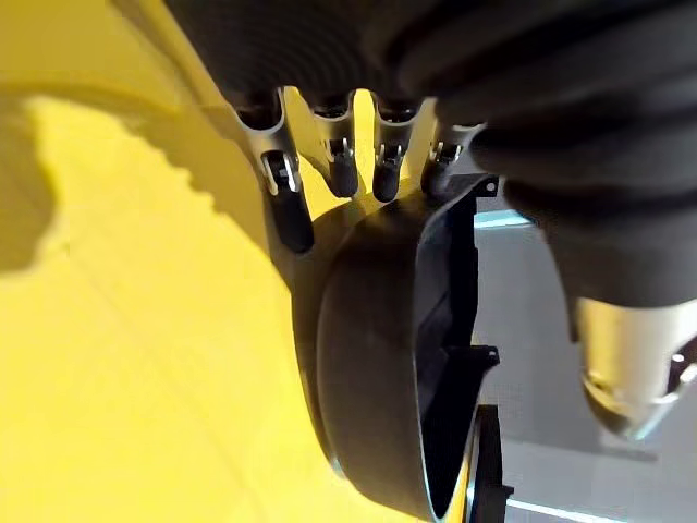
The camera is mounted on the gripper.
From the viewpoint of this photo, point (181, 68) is 8 cm away.
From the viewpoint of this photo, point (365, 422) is 13 cm away.
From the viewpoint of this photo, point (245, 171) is 11 cm away.
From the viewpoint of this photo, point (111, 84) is 7 cm away.
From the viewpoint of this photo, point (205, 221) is 9 cm away.
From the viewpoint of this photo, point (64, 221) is 6 cm away.
